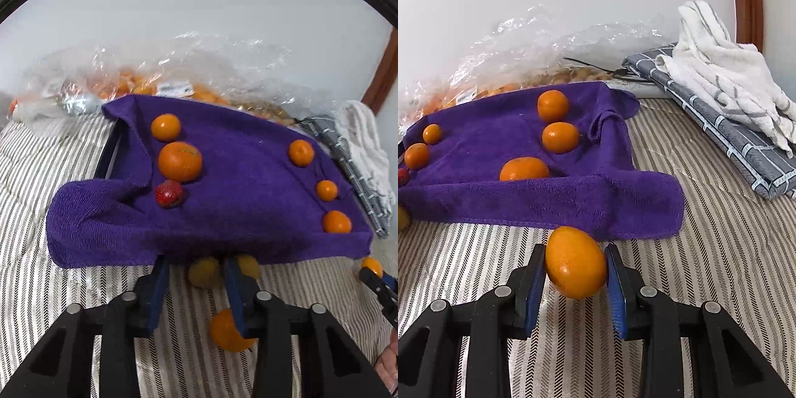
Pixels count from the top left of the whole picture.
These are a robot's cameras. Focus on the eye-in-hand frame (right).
How much is the width of the orange at x=575, y=268?
[A] 49 mm [B] 82 mm [C] 30 mm
Answer: [C]
Give an estimate of the distance between the purple towel at x=508, y=153 and the orange at x=575, y=268.
[A] 79 mm [B] 373 mm [C] 171 mm
Answer: [C]
